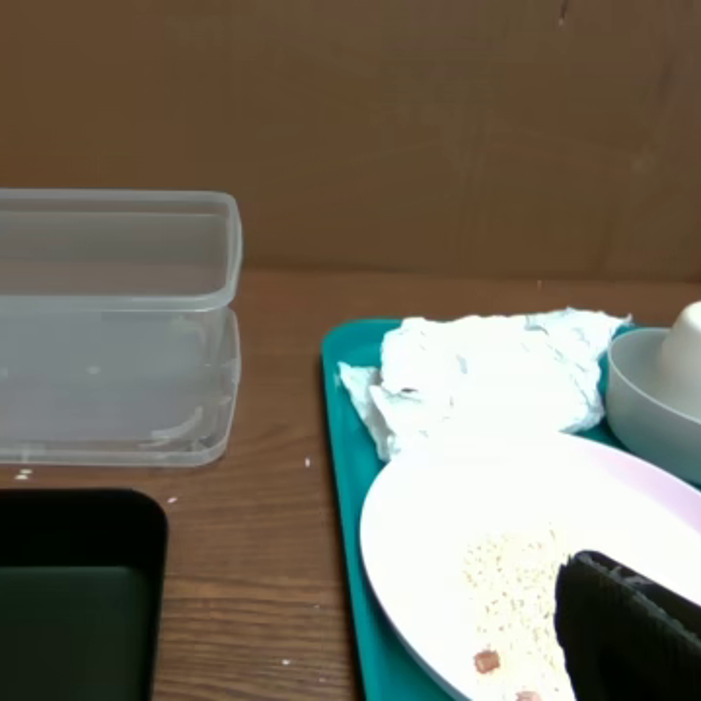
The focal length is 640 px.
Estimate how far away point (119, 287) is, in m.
0.500
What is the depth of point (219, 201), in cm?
45.5
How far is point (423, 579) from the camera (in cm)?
28.3
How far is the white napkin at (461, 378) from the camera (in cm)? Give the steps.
Actual span ~ 15.6 cm
Edges: (351, 395), (597, 359)
Span in pixels = sqrt((597 - 351)**2 + (395 - 359)**2) = 249 px
Distance = focal length * actual span / span in pixels = 640 * 15.6 / 249 = 40.1 cm
